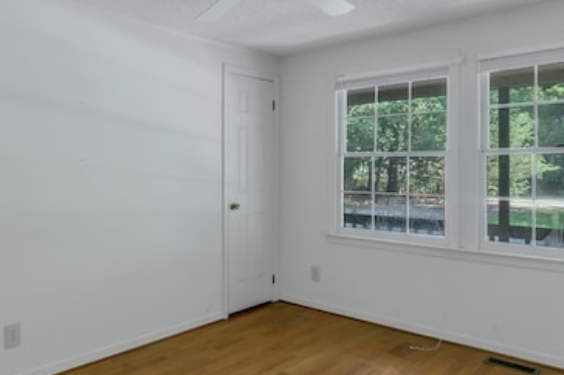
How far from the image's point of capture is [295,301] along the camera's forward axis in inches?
184

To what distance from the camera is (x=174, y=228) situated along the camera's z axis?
12.0 feet

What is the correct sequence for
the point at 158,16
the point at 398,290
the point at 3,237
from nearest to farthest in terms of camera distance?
the point at 3,237 < the point at 158,16 < the point at 398,290

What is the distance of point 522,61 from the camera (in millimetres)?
3530

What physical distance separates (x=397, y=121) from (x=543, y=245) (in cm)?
139

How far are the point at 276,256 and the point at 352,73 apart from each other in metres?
1.92

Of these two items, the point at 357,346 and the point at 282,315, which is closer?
the point at 357,346

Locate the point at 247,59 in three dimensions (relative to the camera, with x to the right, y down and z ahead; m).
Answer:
(-0.35, -1.21, 4.29)

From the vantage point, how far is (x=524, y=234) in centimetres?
361

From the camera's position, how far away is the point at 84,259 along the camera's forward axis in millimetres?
2983

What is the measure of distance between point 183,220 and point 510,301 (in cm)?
246

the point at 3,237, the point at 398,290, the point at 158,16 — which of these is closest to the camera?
the point at 3,237

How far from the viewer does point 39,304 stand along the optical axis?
2731 mm

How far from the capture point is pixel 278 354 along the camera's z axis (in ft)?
11.1

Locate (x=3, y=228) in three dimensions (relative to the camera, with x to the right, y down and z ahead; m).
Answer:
(-1.68, 0.25, 2.53)

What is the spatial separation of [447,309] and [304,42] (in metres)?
2.49

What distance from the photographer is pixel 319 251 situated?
4.50 meters

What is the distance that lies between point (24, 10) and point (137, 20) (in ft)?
2.80

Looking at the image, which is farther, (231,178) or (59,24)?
(231,178)

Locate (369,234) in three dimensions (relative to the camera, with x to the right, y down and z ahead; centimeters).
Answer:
(74, 42, 426)

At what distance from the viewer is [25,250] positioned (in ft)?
8.68

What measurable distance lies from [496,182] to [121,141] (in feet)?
9.11

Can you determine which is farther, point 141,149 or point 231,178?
point 231,178
